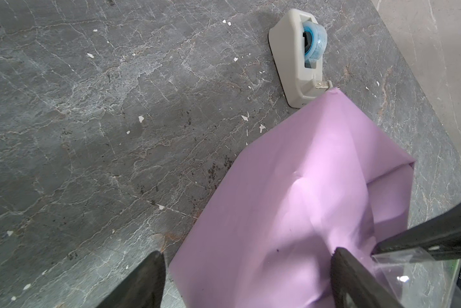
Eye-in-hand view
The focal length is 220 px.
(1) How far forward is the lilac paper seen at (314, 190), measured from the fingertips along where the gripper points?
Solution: I'd say 18 mm.
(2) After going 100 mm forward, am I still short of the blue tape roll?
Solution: yes
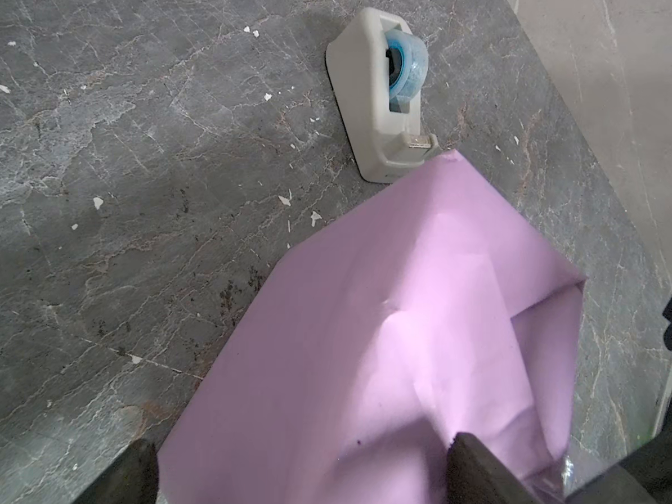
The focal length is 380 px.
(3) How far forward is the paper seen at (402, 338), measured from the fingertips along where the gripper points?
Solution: I'd say 12 mm.
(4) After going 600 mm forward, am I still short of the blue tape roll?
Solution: no
